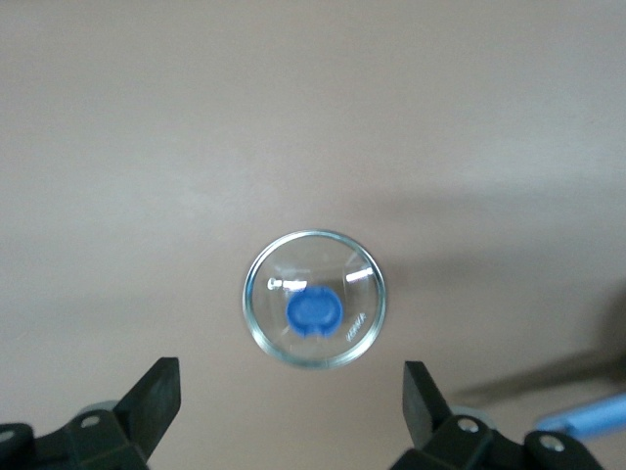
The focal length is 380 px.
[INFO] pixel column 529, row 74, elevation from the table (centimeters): 0
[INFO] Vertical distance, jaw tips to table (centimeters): 29
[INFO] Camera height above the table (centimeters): 45
